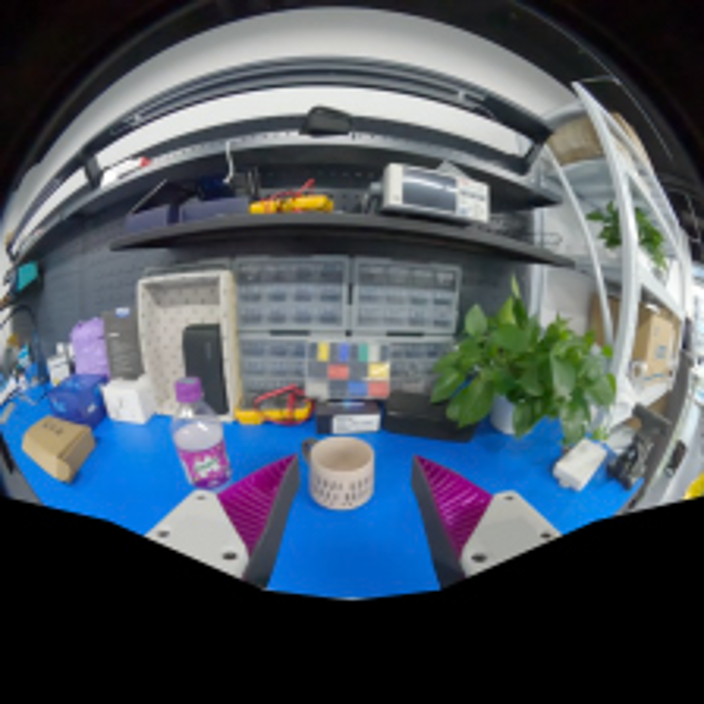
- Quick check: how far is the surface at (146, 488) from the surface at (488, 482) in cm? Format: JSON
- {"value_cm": 62}
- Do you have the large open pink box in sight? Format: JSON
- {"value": false}
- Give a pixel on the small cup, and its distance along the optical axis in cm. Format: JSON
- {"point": [341, 476], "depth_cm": 34}
